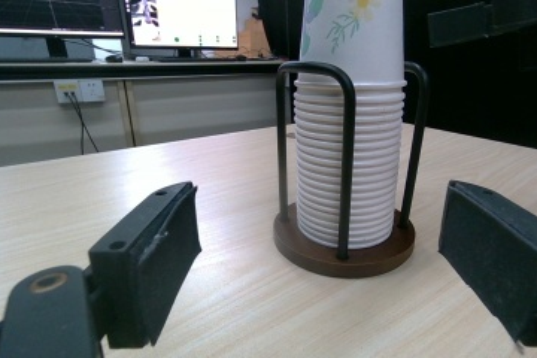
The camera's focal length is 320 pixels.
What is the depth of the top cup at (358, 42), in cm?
18.9
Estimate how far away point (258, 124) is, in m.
1.856
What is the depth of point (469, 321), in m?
0.176
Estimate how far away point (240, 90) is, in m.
1.723
